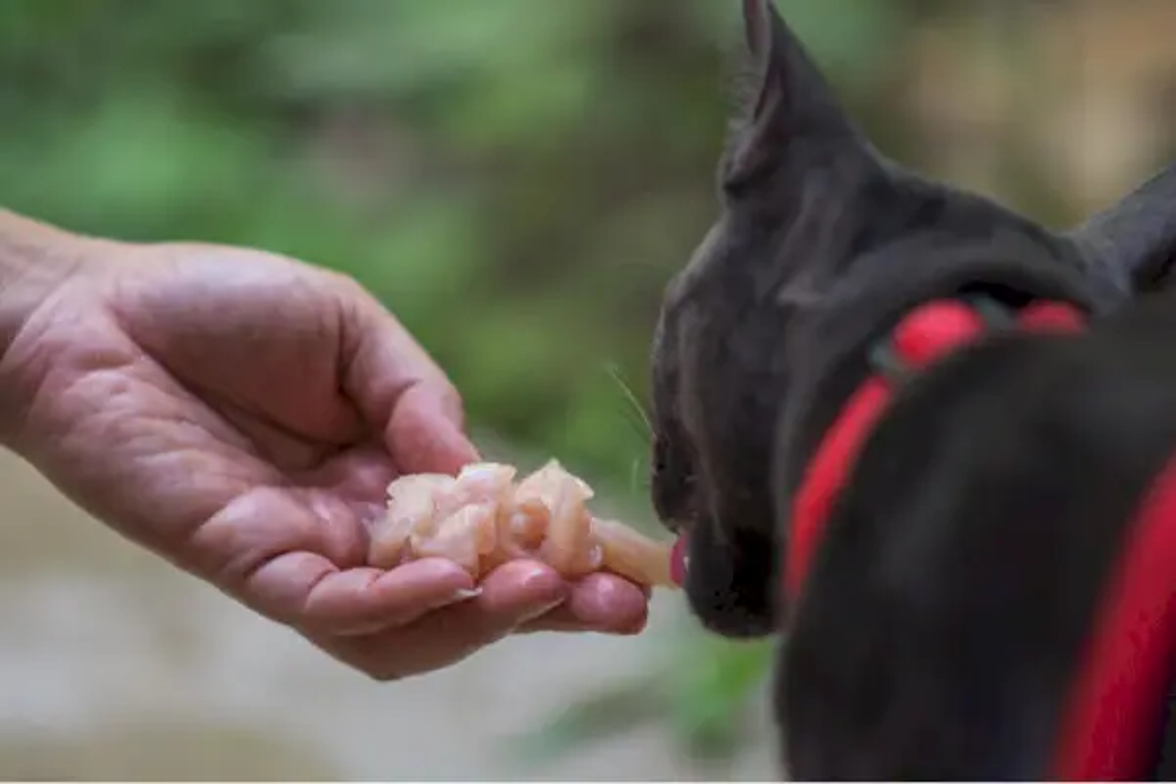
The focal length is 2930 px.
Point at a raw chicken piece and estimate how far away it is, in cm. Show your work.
Location: (510, 524)
Edges: (389, 508), (667, 547)
Span in the image = √((667 − 389)² + (547 − 508)²) = 281 px
True span ≈ 8.0 cm
Distance from the camera = focal length × true span / span in the image = 2930 × 8.0 / 281 = 83.4 cm
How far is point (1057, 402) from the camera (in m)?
0.627
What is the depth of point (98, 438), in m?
0.873
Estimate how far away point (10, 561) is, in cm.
121.4
